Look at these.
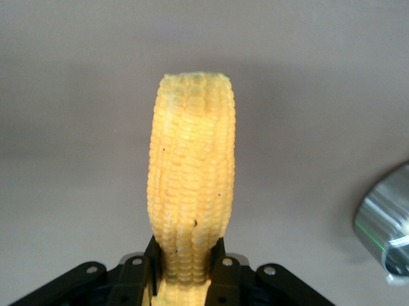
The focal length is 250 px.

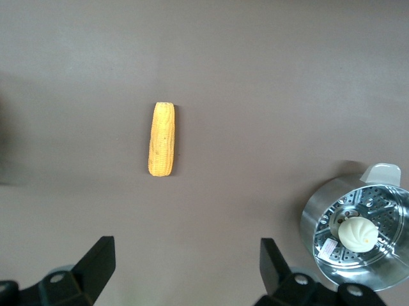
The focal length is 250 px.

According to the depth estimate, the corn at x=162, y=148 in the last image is 49.8 cm from the camera.
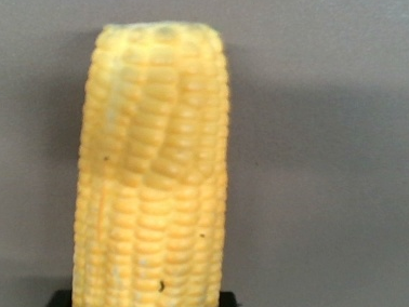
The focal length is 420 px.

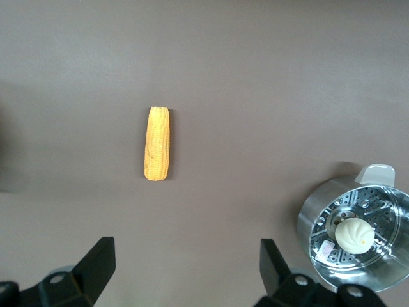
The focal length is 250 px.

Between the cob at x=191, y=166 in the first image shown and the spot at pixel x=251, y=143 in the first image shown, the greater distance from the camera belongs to the spot at pixel x=251, y=143 in the first image shown.
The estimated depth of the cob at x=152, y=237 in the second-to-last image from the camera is 11.9 cm.
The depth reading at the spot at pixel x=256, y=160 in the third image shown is 16.0 cm.
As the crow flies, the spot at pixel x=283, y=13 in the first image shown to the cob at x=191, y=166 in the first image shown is 25.7 cm.
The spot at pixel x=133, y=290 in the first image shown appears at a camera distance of 9.1 cm.
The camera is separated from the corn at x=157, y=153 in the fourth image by 50.1 cm.
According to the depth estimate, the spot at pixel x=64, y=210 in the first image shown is 37.2 cm from the camera.
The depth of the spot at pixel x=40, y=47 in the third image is 13.6 cm.
